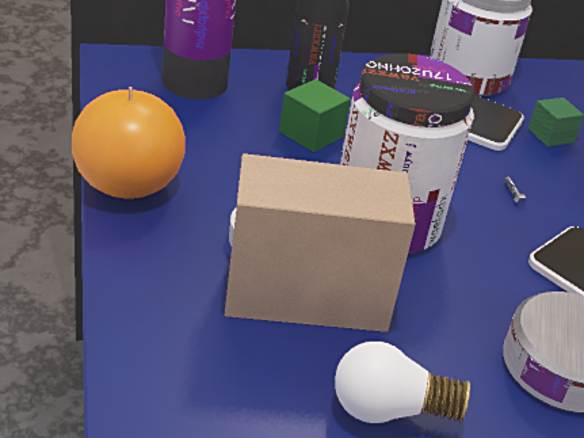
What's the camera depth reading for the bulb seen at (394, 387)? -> 0.544 m
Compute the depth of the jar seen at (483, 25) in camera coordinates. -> 0.864 m
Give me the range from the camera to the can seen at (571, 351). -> 0.591 m
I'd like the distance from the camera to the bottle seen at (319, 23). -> 0.824 m
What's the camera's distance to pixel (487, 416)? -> 0.586 m
